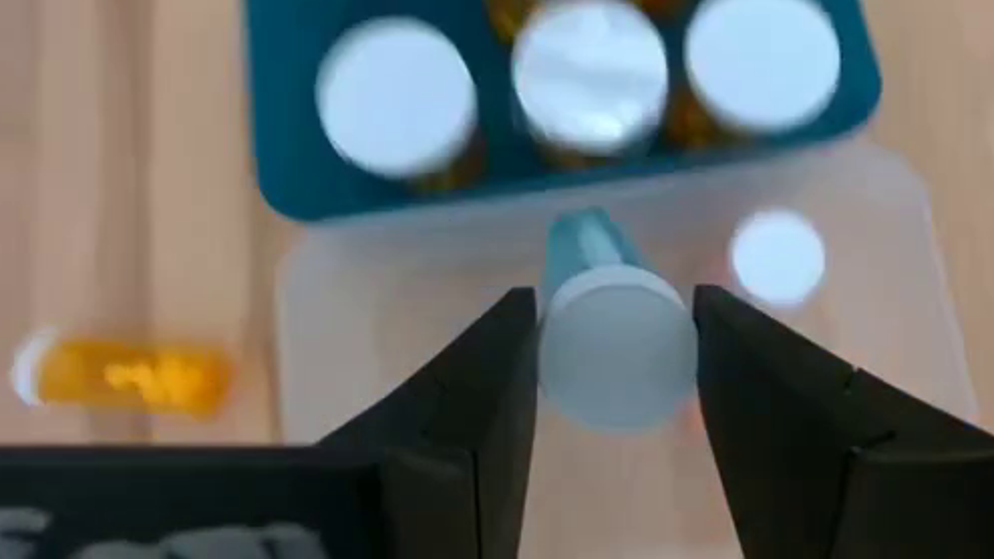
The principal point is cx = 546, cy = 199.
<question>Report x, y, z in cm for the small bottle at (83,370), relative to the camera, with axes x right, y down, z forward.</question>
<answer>(-16.2, 6.0, 22.4)</answer>
